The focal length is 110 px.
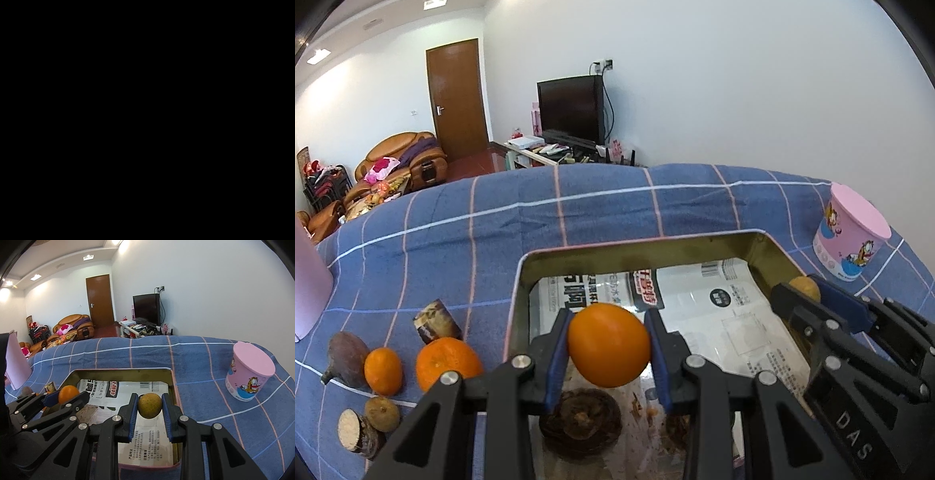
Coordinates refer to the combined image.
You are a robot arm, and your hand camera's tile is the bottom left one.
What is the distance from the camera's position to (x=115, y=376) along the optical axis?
208 mm

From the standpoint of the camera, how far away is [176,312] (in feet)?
4.06

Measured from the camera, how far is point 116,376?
0.685 ft

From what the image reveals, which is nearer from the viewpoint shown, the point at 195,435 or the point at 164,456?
the point at 195,435

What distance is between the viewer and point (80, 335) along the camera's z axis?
2661 millimetres

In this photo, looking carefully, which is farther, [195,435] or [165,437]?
[165,437]

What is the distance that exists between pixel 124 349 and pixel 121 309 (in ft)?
11.10

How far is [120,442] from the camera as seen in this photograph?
2.55 inches

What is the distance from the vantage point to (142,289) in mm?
1695

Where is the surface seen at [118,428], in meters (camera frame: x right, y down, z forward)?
(-0.021, 0.044, 0.070)

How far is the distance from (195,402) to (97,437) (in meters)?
0.17

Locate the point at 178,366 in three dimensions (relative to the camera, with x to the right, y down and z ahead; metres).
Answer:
(0.065, -0.002, 0.238)

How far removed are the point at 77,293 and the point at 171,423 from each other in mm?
4511

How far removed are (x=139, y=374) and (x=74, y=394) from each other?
116mm

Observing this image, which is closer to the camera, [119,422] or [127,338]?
[119,422]

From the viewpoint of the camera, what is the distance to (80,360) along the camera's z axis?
0.26 metres

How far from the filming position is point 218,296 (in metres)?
0.69

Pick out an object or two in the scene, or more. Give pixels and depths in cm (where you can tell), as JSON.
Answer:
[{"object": "small yellow-brown fruit", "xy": [150, 403], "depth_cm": 10.5}, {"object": "pink box", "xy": [15, 362]}, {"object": "pink lidded cup", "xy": [249, 372]}, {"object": "orange", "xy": [68, 394], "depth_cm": 12.6}]
